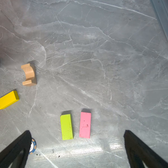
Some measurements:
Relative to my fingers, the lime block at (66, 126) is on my left.
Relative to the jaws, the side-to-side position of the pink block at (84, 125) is 2.3 cm right.
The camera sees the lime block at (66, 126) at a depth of 25.6 cm.
